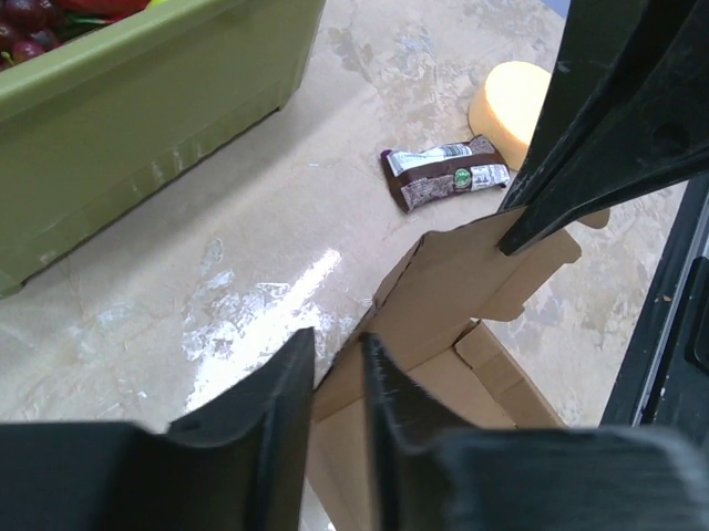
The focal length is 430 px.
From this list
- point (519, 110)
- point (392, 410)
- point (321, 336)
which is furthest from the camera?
point (519, 110)

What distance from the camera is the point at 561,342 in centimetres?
37.4

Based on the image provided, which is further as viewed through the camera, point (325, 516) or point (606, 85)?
point (325, 516)

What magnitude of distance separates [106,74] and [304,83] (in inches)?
9.46

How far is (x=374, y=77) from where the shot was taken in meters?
0.430

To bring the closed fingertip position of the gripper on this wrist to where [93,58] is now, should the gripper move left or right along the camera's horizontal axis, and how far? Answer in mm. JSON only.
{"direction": "left", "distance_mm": 97}

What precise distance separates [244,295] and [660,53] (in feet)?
0.911

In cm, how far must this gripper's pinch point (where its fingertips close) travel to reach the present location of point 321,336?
17.4

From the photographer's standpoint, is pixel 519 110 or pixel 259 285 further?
pixel 519 110

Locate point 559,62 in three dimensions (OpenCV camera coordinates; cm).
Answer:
(5.0, -5.2, 10.8)

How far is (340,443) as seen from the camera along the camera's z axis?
0.198 meters

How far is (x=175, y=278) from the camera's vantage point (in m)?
0.306

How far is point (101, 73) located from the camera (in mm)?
183

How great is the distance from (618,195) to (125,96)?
0.714 feet

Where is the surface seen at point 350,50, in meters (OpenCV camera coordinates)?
(-0.011, -0.222, 0.435)

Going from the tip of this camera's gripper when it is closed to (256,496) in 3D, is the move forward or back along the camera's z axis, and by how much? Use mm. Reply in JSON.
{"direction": "back", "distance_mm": 78}

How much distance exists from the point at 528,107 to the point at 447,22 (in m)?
0.163

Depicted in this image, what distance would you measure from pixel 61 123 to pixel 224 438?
19.0 cm

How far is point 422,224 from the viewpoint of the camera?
380mm

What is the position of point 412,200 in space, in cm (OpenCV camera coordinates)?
(4.3, -5.8, 36.8)

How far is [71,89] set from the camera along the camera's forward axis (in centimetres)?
17.8

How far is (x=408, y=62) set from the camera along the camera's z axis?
450mm

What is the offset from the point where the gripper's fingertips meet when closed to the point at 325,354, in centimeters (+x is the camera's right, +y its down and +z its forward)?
(-1.8, 3.8, 16.7)

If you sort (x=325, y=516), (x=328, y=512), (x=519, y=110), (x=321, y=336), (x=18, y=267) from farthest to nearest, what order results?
(x=519, y=110) → (x=321, y=336) → (x=325, y=516) → (x=18, y=267) → (x=328, y=512)

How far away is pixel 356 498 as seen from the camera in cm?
18.0

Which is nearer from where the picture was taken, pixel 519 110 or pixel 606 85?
pixel 606 85

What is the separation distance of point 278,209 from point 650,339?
0.363 metres
